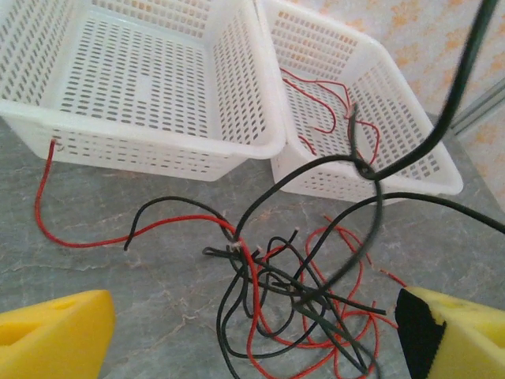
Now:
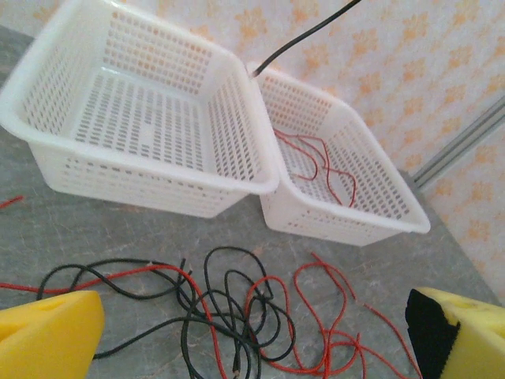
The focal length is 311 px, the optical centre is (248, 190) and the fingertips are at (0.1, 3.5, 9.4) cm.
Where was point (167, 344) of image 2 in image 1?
[165, 317]
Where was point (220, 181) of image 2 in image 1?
[221, 146]
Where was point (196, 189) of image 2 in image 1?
[195, 155]
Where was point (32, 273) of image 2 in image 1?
[23, 248]
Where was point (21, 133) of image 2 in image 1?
out of view
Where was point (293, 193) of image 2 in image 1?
[301, 155]
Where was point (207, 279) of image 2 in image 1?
[208, 249]
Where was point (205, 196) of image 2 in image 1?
[206, 160]
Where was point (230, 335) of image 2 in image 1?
[231, 308]
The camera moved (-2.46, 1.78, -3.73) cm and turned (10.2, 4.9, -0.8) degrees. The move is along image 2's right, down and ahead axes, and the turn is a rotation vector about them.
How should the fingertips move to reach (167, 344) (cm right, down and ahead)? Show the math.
Same point in image 1: (165, 317)
Lens distortion: small
With the camera's turn undone = (165, 317) rotated by (-10.2, -4.9, 0.8) degrees = (123, 391)
Disparity in y = 391 - 344 = 47 px
Pixels from centre = 391 - 190 = 201 px
Depth = (focal length * move down - pixels from centre * move ahead) / disparity = (311 * 1.78 - 201 * (-3.73)) / 47 = (553.58 - (-749.73)) / 47 = 1303.31 / 47 = 27.7 cm
Right of the camera = (x - centre x) * depth / focal length = (167 - 248) * 27.7 / 311 = -7.2 cm
Down from the camera = (y - centre y) * depth / focal length = (344 - 190) * 27.7 / 311 = 13.7 cm
From the fingertips = (right, down, depth) - fingertips = (-7.2, 13.7, 27.7) - (0.1, 3.5, 9.4) = (-7.3, 10.2, 18.3) cm
Between the fingers? no
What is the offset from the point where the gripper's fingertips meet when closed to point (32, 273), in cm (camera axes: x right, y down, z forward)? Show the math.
Same point in image 1: (23, 248)
Lens distortion: small
With the camera's turn undone = (23, 248) rotated by (-10.2, -4.9, 0.8) degrees = (-35, 311)
Disparity in x = -35 - 32 = -67 px
Pixels from centre = -35 - 248 = -283 px
Depth = (focal length * move right - pixels from centre * move ahead) / disparity = (311 * (-2.46) - (-283) * (-3.73)) / (-67) = (-765.06 - 1055.59) / (-67) = -1820.65 / (-67) = 27.2 cm
Right of the camera: about -19.1 cm
Down from the camera: about 7.4 cm
From the fingertips = (right, down, depth) - fingertips = (-19.1, 7.4, 27.2) - (0.1, 3.5, 9.4) = (-19.2, 3.9, 17.8) cm
Between the fingers? no
